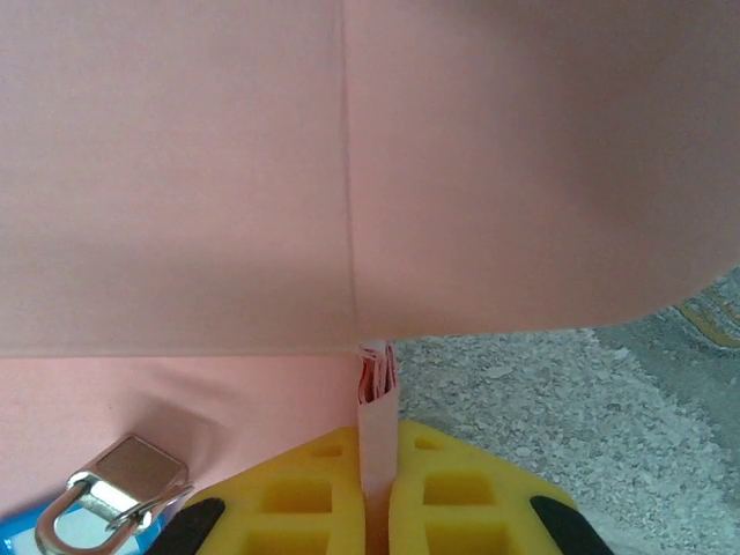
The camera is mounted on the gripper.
[request] How far is the small silver padlock at (116,486) to the surface at (352,404)? Reply in plain English.
[reply] ~0.052m
[request] Please tell me the depth of the small silver padlock at (116,486) as seen from the camera. Reply in plain English.
[reply] The depth is 0.094m.
[request] the surface at (397,476) vs the surface at (609,420), which is further away
Reply in plain English.
[reply] The surface at (609,420), it's more distant.
[request] Range to the surface at (250,445)? Reply in plain English.
[reply] About 0.106m from the camera.
[request] What is the distance between the camera and the surface at (153,493)? Reply in plain English.
[reply] Roughly 0.097m.
[request] What's the camera depth reading for the surface at (148,502)? Reply in plain English.
[reply] The depth is 0.094m.
[request] distance from the surface at (397,476) to the surface at (250,445)? Reply in plain English.
[reply] About 0.050m.
[request] distance camera the surface at (352,404)
Reply in plain English.
[reply] Roughly 0.106m.
